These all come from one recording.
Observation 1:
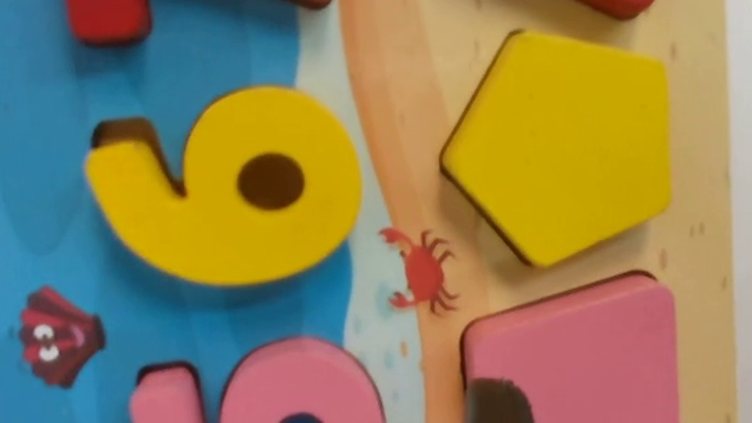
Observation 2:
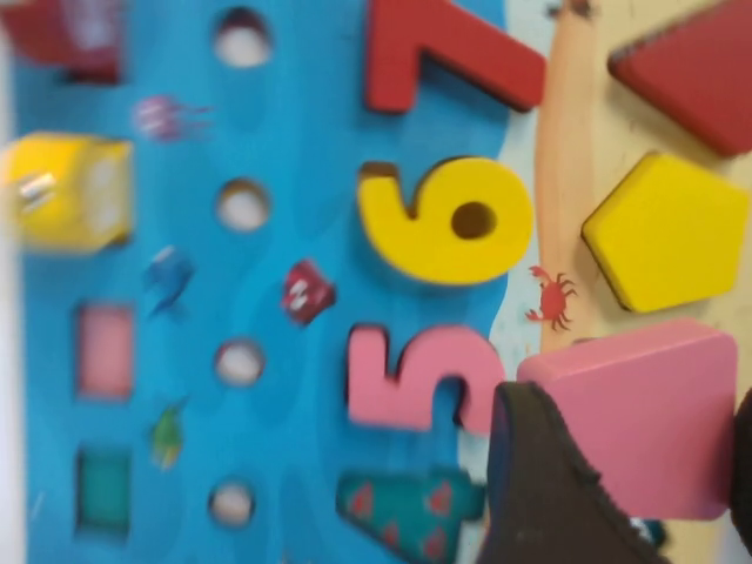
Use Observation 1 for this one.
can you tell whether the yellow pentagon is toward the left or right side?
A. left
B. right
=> B. right
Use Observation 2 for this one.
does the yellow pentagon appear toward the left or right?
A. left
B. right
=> B. right
